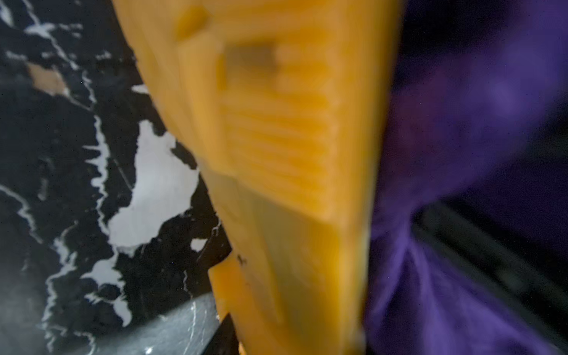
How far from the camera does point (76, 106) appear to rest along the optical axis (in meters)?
0.075

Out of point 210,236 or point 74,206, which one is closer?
point 74,206

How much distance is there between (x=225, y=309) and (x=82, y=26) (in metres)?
0.093

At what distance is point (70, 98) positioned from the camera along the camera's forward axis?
7.4 centimetres

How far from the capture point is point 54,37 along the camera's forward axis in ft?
0.228

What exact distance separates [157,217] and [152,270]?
0.062ft

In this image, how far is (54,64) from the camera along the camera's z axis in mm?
71

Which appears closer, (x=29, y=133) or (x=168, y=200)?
(x=29, y=133)

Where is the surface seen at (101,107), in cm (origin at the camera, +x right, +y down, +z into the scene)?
(-5.4, -1.9, 7.8)

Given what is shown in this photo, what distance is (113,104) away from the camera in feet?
0.259

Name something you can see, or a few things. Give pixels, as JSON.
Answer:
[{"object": "orange sole", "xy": [283, 113]}, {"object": "purple cloth", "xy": [469, 154]}]

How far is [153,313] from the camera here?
0.098 meters

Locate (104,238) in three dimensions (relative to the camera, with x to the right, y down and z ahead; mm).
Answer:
(-58, 19, 85)

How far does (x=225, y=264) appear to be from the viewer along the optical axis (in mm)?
104

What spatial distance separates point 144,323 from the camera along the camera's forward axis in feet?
0.319

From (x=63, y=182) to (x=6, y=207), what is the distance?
0.014 meters

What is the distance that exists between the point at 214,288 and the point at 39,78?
81 mm
